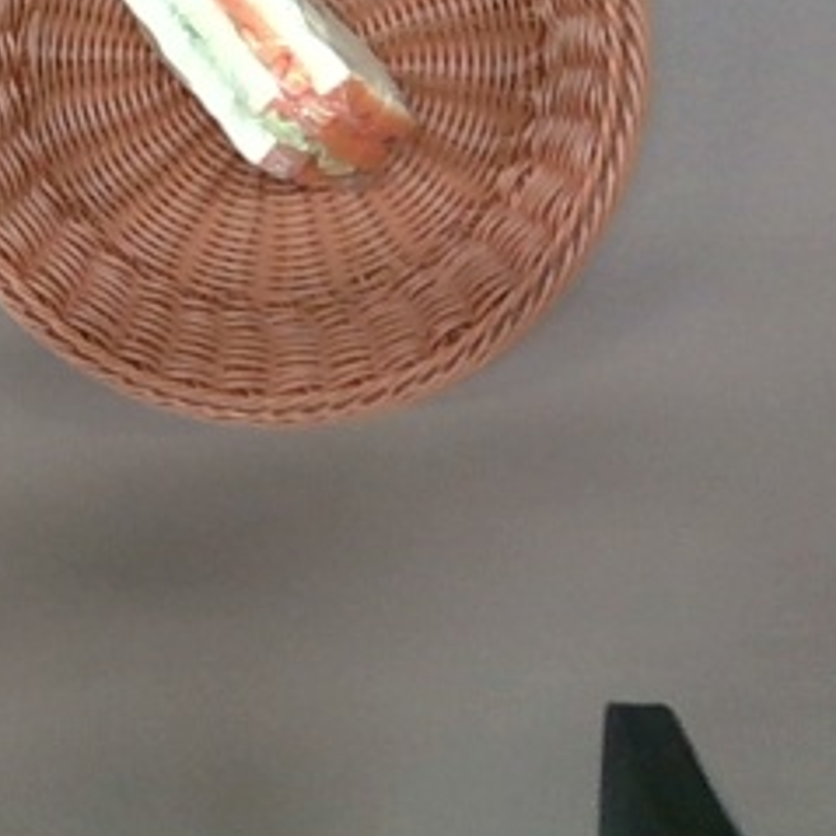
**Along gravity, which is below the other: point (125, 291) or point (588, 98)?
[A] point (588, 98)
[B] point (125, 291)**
B

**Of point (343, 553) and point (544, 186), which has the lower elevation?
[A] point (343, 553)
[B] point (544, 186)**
A

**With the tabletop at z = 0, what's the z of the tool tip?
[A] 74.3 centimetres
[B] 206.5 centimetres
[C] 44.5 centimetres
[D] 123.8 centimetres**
C

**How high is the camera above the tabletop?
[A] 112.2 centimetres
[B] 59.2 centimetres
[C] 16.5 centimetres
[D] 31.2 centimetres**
B

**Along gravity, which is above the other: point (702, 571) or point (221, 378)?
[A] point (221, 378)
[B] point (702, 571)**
A

